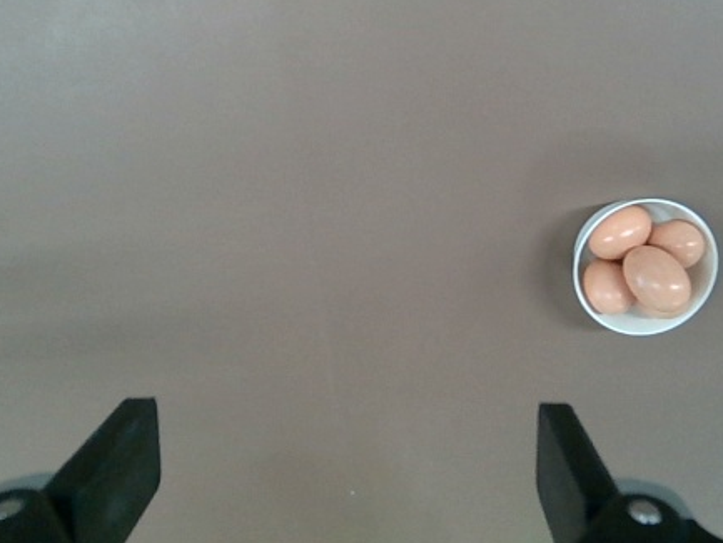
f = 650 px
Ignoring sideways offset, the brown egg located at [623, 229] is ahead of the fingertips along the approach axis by 36.4 centimetres.
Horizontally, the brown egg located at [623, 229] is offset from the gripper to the right.
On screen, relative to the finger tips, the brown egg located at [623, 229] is higher.
